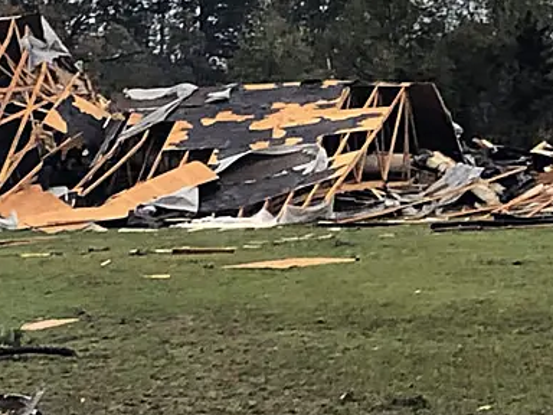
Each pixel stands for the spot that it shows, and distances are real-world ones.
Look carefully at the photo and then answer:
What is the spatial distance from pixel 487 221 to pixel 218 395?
35.6 feet

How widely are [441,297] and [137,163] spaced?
1281cm

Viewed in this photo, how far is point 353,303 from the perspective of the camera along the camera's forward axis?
7.97m

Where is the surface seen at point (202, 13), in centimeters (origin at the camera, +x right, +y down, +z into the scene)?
(-366, -958, 6055)

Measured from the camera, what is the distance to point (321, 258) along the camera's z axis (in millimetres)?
11432

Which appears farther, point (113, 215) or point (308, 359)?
point (113, 215)

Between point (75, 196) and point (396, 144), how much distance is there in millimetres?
5685

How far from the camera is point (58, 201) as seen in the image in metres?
19.4

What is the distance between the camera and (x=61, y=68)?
928 inches

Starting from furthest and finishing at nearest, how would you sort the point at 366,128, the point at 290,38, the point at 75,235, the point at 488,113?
the point at 290,38
the point at 488,113
the point at 366,128
the point at 75,235

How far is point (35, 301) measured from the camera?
869 cm

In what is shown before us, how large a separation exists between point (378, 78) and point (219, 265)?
29.4 meters

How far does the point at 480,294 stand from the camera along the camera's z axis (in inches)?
325

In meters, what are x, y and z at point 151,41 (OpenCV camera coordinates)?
(-5.95, -7.98, 58.90)

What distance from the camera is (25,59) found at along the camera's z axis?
22263 mm

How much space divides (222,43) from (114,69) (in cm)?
1045

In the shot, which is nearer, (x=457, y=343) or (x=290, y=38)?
(x=457, y=343)

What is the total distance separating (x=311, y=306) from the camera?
793 cm

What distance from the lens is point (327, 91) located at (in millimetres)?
20938

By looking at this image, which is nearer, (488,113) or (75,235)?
(75,235)

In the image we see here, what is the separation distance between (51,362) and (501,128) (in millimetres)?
32488

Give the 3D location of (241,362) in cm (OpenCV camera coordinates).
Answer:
(-17, 76, 603)

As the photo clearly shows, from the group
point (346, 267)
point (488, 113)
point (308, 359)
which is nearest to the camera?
point (308, 359)
